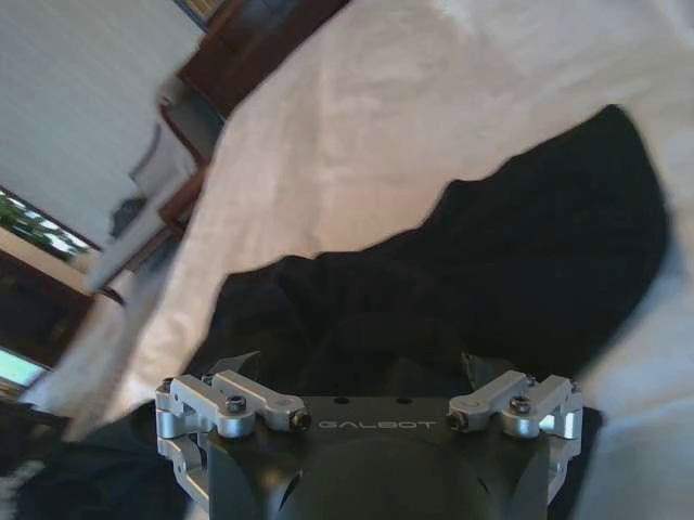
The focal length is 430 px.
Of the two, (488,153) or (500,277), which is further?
(488,153)

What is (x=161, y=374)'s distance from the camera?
611 millimetres

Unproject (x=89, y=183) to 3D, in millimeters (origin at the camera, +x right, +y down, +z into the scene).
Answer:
(-2171, -691, 3641)

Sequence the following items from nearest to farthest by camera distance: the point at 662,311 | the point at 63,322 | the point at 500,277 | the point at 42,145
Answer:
the point at 662,311, the point at 500,277, the point at 42,145, the point at 63,322

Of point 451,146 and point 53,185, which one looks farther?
point 53,185

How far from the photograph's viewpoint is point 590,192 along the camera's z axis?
294 mm

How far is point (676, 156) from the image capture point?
0.905 feet

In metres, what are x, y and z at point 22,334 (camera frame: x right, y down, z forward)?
(-2.982, 0.664, 3.939)

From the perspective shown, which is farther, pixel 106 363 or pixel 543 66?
pixel 106 363

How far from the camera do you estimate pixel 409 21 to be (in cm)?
77.7

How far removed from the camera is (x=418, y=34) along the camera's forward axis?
701 millimetres

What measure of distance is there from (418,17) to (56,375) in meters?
4.31

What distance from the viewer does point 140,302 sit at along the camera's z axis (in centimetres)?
332.0

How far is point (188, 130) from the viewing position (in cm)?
280.8

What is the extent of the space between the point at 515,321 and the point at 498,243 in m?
0.07

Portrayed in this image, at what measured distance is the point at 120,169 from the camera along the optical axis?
3.58 meters

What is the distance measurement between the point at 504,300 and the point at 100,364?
11.272ft

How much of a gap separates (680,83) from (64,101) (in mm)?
3907

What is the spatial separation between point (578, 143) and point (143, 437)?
433 mm

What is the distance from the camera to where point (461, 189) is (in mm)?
379

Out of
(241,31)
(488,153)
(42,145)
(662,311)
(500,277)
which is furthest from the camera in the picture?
(42,145)

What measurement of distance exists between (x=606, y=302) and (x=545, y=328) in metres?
0.04

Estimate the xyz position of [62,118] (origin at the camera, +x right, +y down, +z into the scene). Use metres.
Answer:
(-2.180, -1.137, 3.294)
